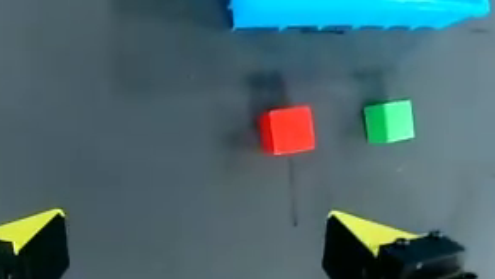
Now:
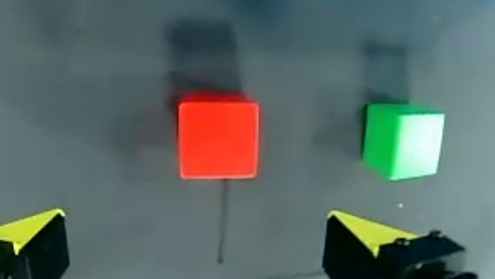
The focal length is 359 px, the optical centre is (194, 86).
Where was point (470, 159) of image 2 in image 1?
[438, 134]
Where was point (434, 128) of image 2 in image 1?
[406, 109]
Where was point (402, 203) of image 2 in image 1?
[400, 168]
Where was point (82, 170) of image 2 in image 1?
[200, 172]
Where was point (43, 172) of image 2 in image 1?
[172, 178]
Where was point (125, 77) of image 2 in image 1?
[223, 107]
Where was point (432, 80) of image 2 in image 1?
[402, 84]
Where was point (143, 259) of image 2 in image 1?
[245, 231]
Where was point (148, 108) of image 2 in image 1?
[240, 124]
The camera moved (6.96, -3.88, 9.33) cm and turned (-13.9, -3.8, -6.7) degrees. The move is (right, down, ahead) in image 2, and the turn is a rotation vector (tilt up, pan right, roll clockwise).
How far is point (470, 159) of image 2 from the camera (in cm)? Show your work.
Same point in image 1: (438, 134)
Lens distortion: too large to triangulate
Depth by eye ≈ 16.9 cm
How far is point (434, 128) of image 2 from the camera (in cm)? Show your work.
Same point in image 1: (406, 109)
Lens distortion: too large to triangulate
Depth by eye ≈ 13.5 cm
